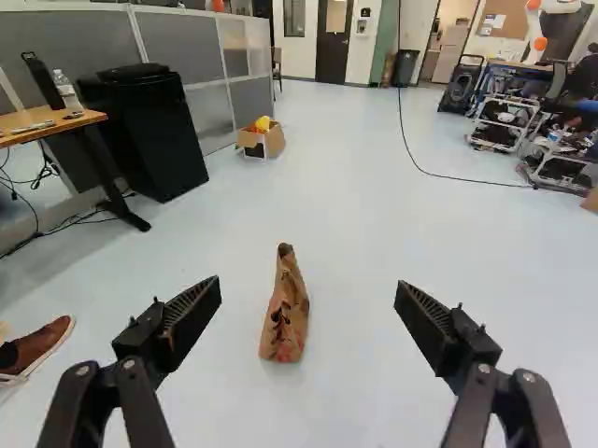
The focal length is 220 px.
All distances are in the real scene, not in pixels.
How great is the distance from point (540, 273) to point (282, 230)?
1.554m

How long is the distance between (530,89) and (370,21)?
15.172 feet

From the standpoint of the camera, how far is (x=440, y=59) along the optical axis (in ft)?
21.375

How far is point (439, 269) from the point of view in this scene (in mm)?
1276

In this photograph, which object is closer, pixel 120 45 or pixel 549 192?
pixel 120 45

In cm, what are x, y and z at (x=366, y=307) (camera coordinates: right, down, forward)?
(28.3, 36.2, 108.5)

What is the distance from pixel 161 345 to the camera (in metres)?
0.114

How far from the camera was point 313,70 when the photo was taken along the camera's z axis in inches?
282.00

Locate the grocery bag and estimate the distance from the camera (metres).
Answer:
(285, 318), 0.784 metres

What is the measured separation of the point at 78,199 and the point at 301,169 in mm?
1744

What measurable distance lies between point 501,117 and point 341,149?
1927 mm

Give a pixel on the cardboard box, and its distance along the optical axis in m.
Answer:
(263,141), 2.234 m

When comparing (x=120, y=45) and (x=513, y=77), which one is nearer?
(x=120, y=45)

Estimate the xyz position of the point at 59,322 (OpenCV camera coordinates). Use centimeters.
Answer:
(-107.1, 38.6, 92.9)

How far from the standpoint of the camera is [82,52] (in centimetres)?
124.7

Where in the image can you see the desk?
(57, 125)

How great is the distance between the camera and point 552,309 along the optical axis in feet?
3.558

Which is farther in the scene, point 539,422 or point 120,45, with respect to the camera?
point 120,45

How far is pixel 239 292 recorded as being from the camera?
113.7 centimetres

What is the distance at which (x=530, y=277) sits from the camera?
1.242 metres
